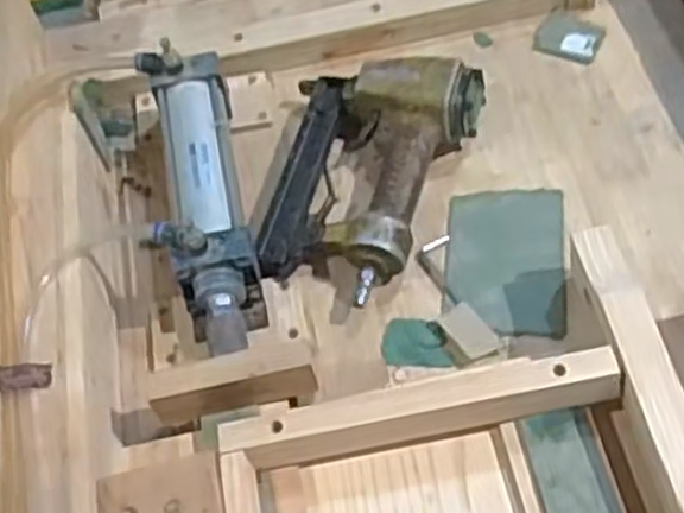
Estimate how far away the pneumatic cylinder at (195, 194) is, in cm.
72.2
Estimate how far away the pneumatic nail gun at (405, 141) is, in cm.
74.0
